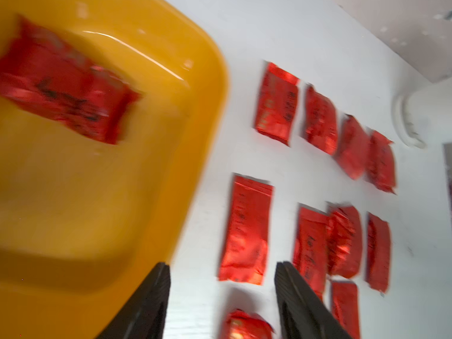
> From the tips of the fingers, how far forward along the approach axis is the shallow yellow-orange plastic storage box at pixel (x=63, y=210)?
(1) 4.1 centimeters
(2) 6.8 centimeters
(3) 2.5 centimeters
2
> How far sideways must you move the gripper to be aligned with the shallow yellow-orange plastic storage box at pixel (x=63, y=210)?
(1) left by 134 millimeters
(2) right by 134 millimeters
1
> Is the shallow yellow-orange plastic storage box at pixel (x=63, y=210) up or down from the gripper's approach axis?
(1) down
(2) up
1
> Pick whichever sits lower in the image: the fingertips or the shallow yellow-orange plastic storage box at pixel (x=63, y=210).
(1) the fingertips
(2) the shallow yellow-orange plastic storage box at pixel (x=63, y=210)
1
